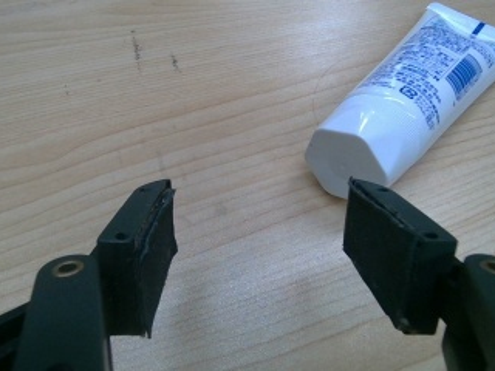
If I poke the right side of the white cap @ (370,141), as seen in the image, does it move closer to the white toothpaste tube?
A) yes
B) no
B)
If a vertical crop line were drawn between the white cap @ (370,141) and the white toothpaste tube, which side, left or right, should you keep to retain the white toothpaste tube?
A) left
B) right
B)
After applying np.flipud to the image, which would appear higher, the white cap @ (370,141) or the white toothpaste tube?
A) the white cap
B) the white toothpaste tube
A)
